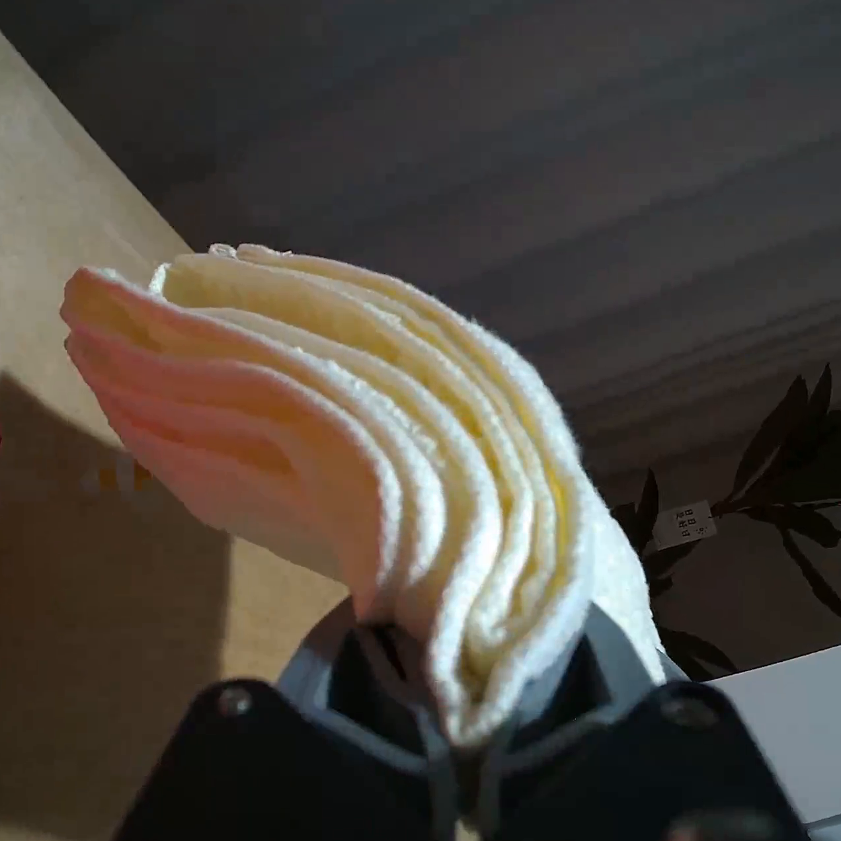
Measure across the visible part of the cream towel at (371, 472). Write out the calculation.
Physical span ≈ 5.9 cm
Endpoints: (294, 560), (493, 336)
Apparent span = sqrt((493 - 294)^2 + (560 - 336)^2) = 300 px
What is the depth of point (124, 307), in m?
0.13
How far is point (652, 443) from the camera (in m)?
1.54
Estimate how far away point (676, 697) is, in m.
0.08
